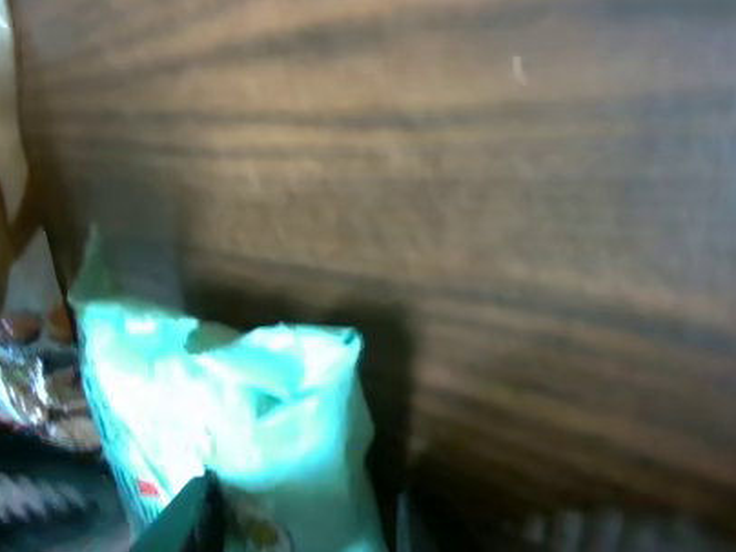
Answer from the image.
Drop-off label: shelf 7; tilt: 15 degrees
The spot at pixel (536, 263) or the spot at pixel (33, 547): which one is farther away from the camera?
the spot at pixel (33, 547)
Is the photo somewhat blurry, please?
Yes, it is.
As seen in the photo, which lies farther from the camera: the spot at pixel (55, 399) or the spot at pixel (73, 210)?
the spot at pixel (55, 399)
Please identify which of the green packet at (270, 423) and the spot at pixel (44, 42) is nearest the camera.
the green packet at (270, 423)
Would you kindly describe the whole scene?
A brown surface with dark, wood-like streaks fills most of the view. A crumpled, pale green packet stands at the lower left, brightly lit, with part of a shiny silvery item beside it. Dark shapes, some of which may be parts of the gripper, show along the bottom edge.
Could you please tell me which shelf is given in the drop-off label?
The drop-off label gives shelf 7.
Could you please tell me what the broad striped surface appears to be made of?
Wood, or a wood-look material
